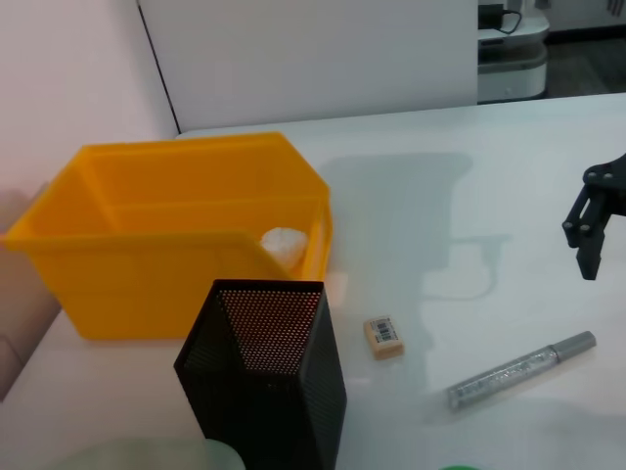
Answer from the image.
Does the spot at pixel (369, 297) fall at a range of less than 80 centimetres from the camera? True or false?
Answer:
true
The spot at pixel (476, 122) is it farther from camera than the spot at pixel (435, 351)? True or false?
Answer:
true
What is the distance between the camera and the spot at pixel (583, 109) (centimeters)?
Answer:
70.1 centimetres
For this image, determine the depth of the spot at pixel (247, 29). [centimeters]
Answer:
74.2 centimetres
